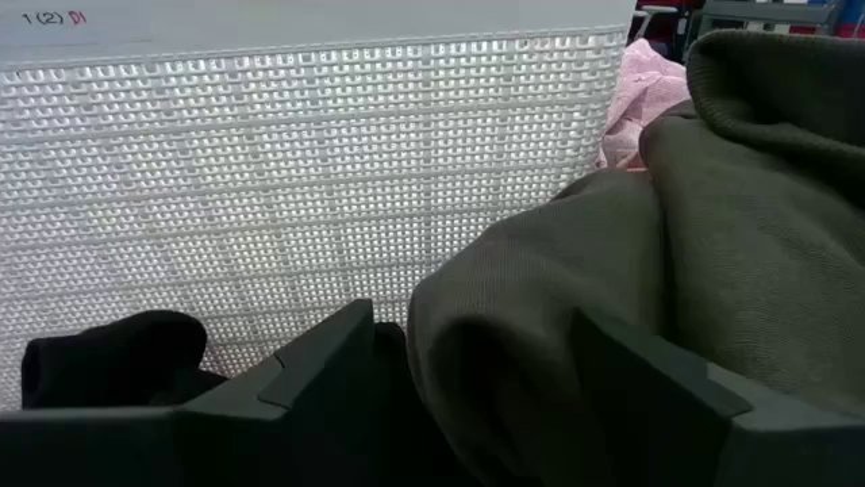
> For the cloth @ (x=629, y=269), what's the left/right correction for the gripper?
41 mm to the right.
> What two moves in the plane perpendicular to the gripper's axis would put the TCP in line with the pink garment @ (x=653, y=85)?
198 mm to the right, 53 mm up.
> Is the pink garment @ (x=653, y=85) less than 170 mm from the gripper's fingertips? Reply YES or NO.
NO.
